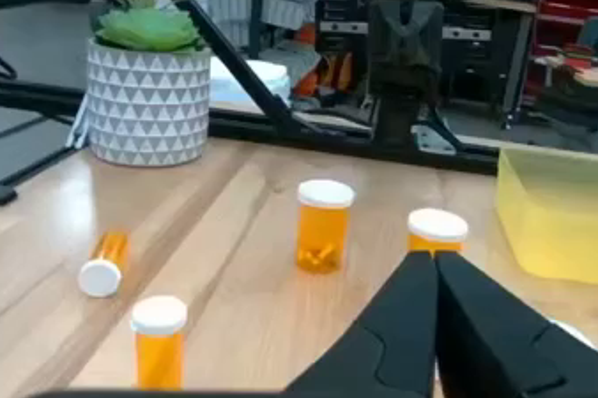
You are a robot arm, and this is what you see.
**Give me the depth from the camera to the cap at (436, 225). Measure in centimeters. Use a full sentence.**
The camera is separated from the cap at (436, 225) by 43.0 centimeters.

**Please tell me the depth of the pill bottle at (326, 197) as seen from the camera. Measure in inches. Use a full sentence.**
Relative to the camera, the pill bottle at (326, 197) sits at a depth of 17.8 inches.

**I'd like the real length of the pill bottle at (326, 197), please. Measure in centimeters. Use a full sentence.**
Based on the photo, the length of the pill bottle at (326, 197) is estimated at 7.3 centimeters.

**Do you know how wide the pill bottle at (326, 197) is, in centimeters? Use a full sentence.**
The pill bottle at (326, 197) has a width of 3.7 centimeters.

